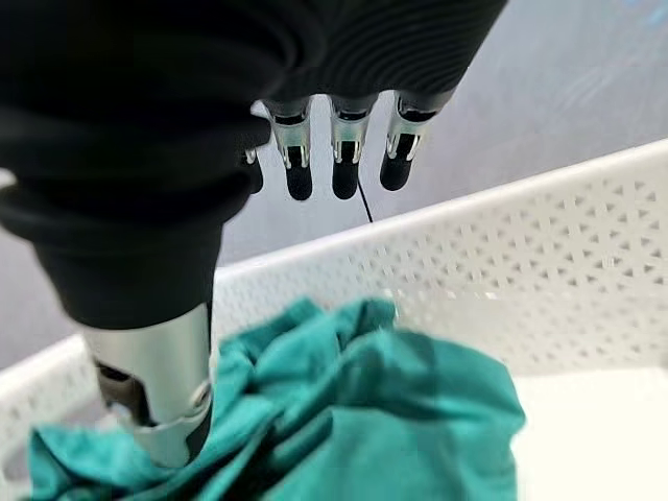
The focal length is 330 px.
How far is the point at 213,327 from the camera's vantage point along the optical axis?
11.54 inches

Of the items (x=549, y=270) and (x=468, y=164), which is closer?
(x=549, y=270)

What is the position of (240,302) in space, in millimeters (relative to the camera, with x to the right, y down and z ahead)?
(-68, 34, 295)

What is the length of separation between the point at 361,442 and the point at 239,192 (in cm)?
15.0

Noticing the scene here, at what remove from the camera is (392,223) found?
25.4cm

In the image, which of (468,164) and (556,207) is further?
(468,164)

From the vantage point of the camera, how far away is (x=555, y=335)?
258mm

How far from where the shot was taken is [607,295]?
23.6 centimetres

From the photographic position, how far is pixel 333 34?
6.5cm

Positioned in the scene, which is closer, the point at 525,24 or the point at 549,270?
the point at 549,270

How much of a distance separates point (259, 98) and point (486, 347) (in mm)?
282

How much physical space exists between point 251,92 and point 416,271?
231 millimetres

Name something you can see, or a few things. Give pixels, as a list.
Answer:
- teal laundry [365,407]

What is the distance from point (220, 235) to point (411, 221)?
19.7 cm

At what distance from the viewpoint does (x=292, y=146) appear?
6.41 inches

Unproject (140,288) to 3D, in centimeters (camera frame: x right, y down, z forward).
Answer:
(-3.6, 0.5, 6.8)

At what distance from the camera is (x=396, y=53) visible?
73 millimetres

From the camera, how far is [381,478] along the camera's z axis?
0.17 meters
